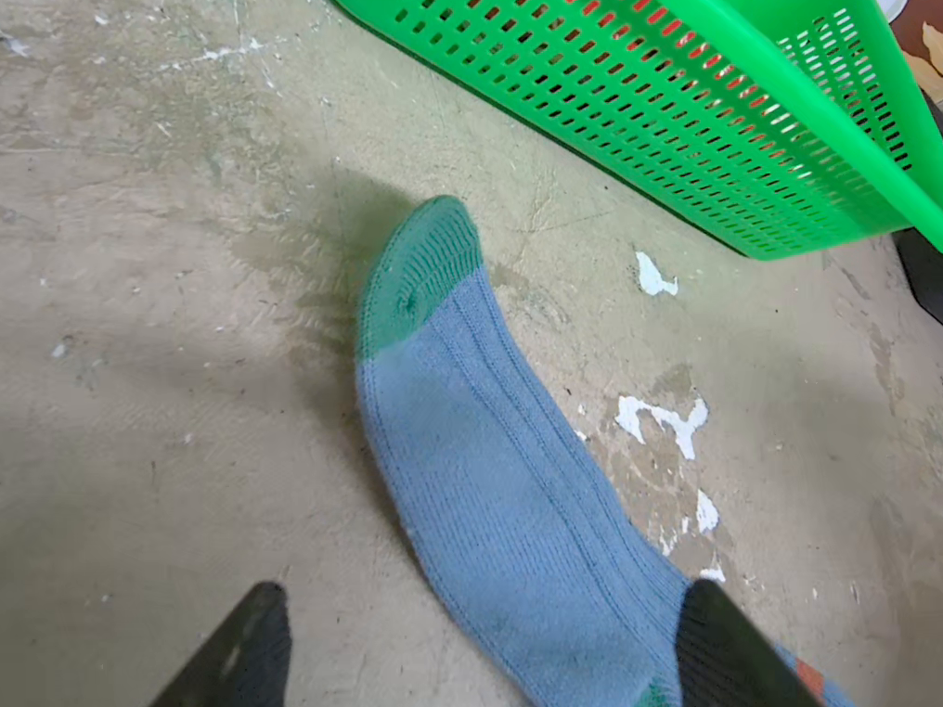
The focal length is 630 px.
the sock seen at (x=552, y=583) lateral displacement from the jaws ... Right: 1.7 cm
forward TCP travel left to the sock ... 5.9 cm
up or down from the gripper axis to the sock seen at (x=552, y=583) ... Down
